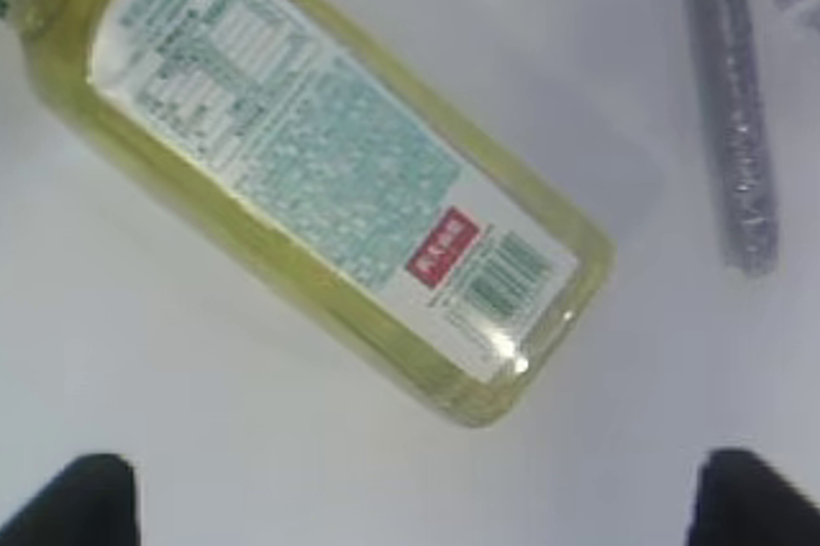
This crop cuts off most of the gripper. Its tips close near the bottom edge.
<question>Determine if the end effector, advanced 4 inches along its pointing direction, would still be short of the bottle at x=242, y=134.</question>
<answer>yes</answer>
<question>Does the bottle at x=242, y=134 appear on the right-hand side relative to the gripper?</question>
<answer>no</answer>
